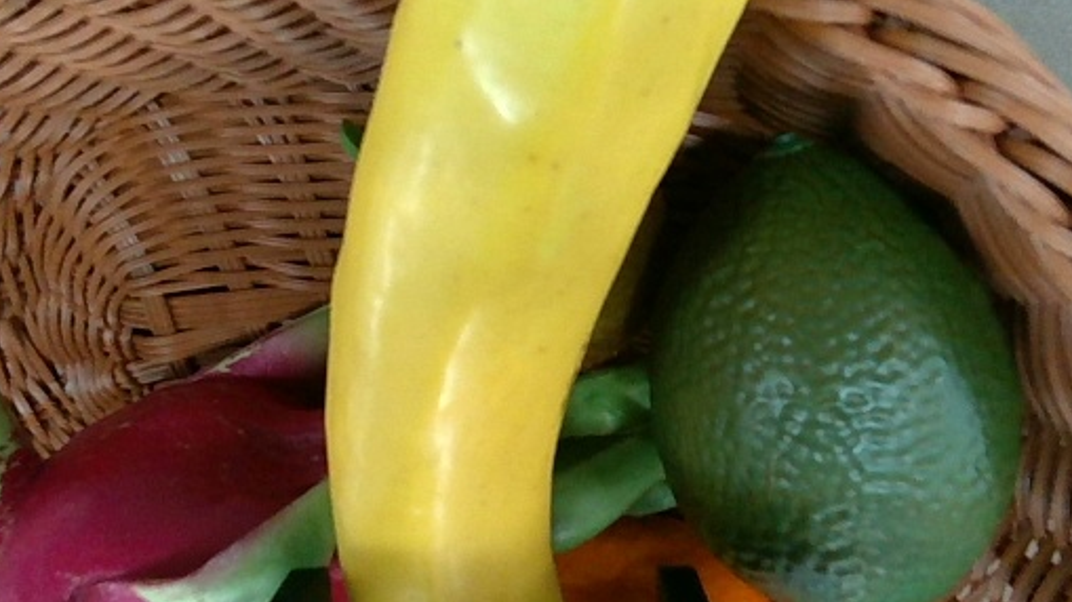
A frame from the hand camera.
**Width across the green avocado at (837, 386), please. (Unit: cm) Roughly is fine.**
7 cm.

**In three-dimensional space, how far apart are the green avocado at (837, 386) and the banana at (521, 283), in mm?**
54 mm.

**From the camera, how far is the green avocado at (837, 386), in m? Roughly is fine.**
0.12 m.

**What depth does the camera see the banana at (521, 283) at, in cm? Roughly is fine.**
10 cm.

